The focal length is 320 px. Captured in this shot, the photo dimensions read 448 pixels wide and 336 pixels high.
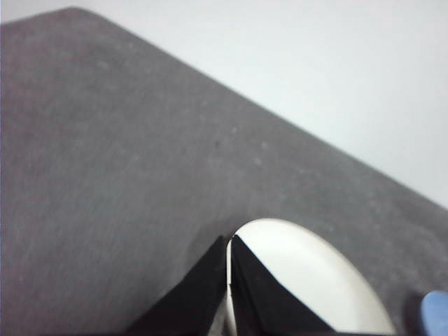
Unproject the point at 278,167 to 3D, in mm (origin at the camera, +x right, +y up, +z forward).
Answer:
(84, 1, 546)

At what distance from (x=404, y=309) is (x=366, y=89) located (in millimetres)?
453

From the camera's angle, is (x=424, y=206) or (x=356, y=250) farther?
(x=424, y=206)

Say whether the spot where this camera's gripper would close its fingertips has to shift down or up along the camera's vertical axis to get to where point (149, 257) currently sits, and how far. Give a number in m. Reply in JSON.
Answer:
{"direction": "down", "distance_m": 0.048}

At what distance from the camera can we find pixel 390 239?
1.826 ft

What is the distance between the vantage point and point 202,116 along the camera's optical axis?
546mm

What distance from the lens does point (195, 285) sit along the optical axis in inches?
3.35

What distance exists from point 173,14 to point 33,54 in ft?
0.980

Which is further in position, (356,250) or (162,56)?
(162,56)

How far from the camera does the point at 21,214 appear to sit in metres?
0.248

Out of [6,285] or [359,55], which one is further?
[359,55]

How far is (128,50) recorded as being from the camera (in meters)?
0.600

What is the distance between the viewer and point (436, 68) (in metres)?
0.659

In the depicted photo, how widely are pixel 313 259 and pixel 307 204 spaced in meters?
0.136

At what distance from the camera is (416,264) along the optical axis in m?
0.536

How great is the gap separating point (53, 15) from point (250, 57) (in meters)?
0.368

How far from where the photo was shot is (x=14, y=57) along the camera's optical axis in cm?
39.8

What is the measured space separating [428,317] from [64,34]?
67.8 centimetres

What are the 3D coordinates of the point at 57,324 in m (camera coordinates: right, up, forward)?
(-0.110, -0.100, 0.205)

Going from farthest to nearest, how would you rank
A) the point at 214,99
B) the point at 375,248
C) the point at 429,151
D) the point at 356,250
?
the point at 429,151 > the point at 214,99 > the point at 375,248 > the point at 356,250

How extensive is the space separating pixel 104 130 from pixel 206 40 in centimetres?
36.8

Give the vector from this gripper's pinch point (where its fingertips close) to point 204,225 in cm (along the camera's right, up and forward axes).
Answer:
(-2.8, -3.2, 22.0)

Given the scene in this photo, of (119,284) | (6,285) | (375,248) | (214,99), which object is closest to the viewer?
(6,285)

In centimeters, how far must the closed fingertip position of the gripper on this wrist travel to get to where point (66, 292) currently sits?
16.1

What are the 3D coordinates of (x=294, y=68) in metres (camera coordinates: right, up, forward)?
(0.138, 0.212, 0.678)

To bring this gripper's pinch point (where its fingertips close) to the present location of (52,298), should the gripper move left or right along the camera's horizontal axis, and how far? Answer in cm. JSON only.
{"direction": "left", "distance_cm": 11.9}

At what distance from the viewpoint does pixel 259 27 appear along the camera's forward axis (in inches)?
25.06
